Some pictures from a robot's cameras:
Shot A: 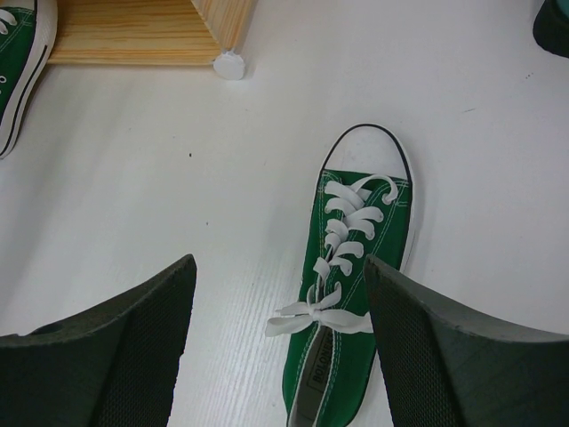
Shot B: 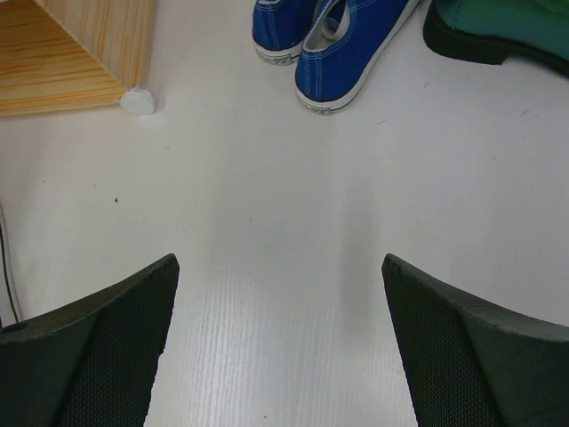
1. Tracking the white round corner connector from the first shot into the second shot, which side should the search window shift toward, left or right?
left
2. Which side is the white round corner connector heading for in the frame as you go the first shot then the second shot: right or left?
left
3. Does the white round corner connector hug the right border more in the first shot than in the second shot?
yes
